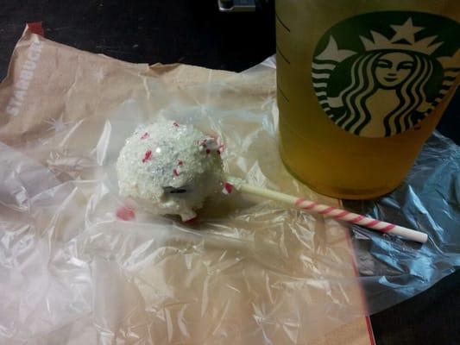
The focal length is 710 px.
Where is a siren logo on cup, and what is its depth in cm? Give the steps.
Pixel: (386, 70)
Edge pixels: (317, 96), (458, 40)
Span in the image = √((458 - 317)² + (96 - 40)²) = 152 px
Actual span ≈ 5.9 cm
Depth = focal length × actual span / span in the image = 710 × 5.9 / 152 = 27.6 cm
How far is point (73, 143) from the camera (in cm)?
36.5
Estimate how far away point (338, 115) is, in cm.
29.6
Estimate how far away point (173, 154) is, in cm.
30.2
